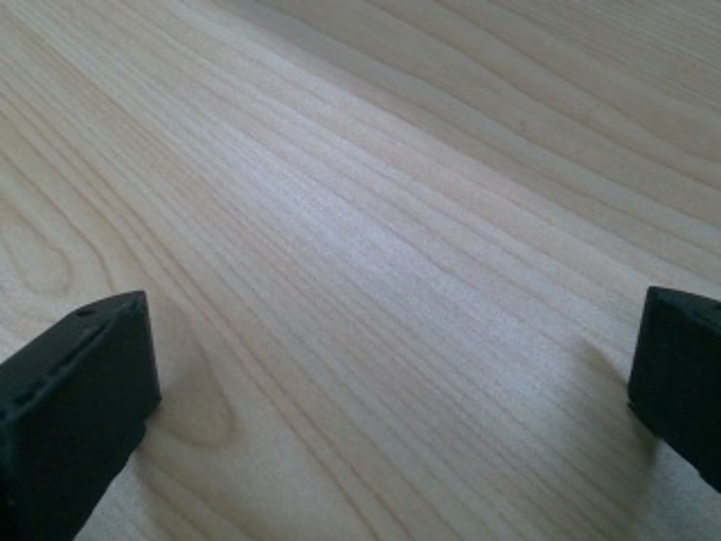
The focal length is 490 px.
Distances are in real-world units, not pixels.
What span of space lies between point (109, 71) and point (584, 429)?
148mm

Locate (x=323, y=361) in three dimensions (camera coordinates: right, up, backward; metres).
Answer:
(-0.008, -0.019, -0.100)

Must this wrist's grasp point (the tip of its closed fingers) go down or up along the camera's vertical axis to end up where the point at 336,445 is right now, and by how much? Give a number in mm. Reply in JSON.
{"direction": "down", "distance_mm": 27}

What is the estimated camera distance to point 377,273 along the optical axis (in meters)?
0.109

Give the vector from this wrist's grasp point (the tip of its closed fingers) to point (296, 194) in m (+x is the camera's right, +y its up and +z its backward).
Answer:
(-0.021, 0.025, -0.005)

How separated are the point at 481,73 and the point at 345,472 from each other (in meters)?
0.110

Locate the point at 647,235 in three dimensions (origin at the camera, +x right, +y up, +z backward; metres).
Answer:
(0.067, 0.008, -0.115)

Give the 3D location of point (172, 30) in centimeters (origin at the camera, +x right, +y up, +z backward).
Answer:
(-5.6, 7.1, -14.2)

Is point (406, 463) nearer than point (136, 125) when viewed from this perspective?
Yes

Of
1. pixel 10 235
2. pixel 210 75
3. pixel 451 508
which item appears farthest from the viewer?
pixel 210 75

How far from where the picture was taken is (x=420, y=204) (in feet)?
0.386

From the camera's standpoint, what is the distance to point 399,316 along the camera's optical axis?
105 millimetres

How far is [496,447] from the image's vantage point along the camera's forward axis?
94mm

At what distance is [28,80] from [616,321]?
16.2 cm

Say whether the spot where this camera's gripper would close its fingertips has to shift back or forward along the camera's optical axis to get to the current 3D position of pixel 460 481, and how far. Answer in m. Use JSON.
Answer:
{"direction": "back", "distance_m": 0.022}

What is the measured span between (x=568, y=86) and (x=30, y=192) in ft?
0.467

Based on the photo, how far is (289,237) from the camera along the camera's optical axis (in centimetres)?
11.2

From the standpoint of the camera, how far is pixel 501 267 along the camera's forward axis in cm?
11.1

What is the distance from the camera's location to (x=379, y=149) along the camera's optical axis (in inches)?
4.90

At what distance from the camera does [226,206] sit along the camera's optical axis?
0.116 meters

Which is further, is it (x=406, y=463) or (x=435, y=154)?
(x=435, y=154)

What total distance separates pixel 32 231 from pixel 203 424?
6.2cm

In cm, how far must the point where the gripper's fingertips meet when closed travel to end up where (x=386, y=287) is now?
0.6

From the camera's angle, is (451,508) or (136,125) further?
(136,125)

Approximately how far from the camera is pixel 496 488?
0.296ft

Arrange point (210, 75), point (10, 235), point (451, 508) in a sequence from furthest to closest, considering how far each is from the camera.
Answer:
point (210, 75)
point (10, 235)
point (451, 508)

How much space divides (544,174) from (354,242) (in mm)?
51
